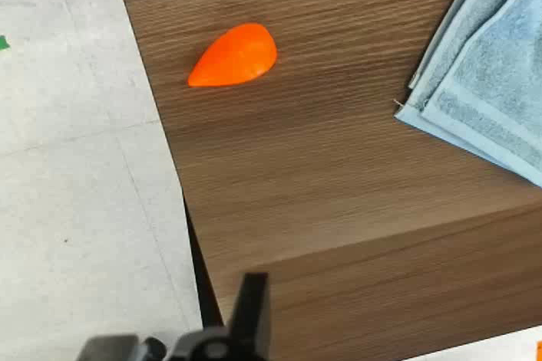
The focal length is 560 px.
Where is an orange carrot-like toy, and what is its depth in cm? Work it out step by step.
Position in the image: (236, 59)
Edge pixels: (189, 76), (273, 40)
Apparent size = √((273 - 189)² + (76 - 40)²) = 91 px
Physical size ≈ 7.1 cm
Distance from the camera = focal length · physical size / apparent size = 560 · 7.1 / 91 = 43.7 cm
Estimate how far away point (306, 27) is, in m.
0.442
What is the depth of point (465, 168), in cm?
53.2
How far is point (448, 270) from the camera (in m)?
0.589
